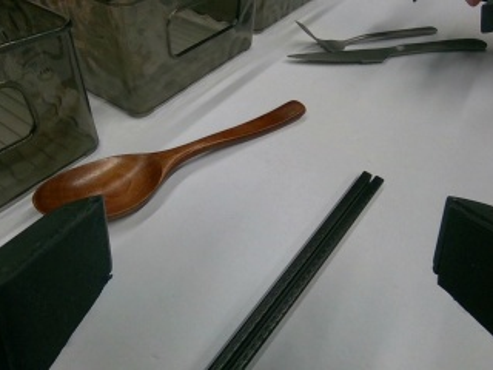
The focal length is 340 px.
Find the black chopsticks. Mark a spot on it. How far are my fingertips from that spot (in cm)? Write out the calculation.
Where the fingertips would meet: pixel (270, 207), depth ~ 11.4 cm
Black chopsticks: pixel (301, 267), depth ~ 16.7 cm
Forward = object depth - fingertip depth = 16.7 - 11.4 = 5.3 cm
Right of the fingertips ~ 2.0 cm
Down from the fingertips ~ 3.4 cm
Straight-line distance = sqrt(forward**2 + right**2 + down**2) = sqrt(5.3**2 + 2.0**2 + 3.4**2) = 6.6 cm
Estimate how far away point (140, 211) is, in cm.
18.4
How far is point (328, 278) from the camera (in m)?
0.166
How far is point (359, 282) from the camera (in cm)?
16.6
